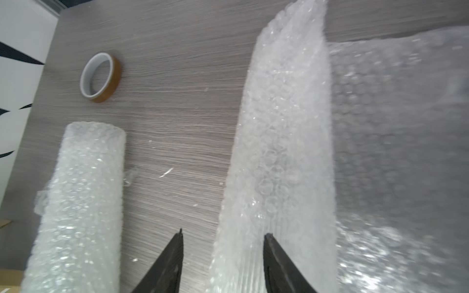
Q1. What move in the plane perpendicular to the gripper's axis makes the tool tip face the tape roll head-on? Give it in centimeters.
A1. left 24.6cm / up 9.2cm

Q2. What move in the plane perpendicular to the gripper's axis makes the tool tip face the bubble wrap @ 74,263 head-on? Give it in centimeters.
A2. left 16.0cm / down 8.9cm

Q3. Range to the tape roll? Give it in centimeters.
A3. 31.8cm

